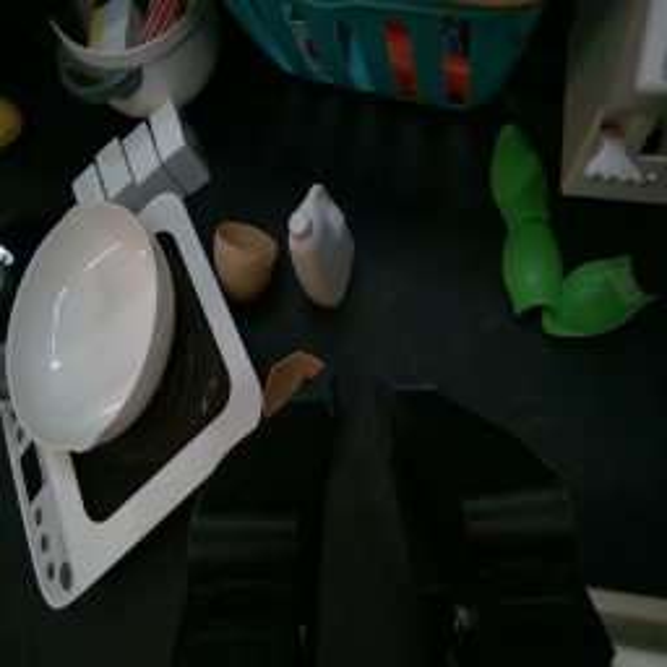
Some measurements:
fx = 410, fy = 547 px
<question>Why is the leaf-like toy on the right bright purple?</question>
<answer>It isn't purple; the leaf-like toy on the right is green.</answer>
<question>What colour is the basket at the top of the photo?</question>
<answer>Teal</answer>
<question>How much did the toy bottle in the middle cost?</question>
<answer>Can't tell from the photo</answer>
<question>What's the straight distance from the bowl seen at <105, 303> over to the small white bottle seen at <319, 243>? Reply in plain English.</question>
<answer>They're about 146 millimetres apart.</answer>
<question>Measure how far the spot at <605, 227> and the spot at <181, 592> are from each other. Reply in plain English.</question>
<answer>approx 319 millimetres</answer>
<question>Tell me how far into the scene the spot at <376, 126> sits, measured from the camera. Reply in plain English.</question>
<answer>Roughly 303 millimetres.</answer>
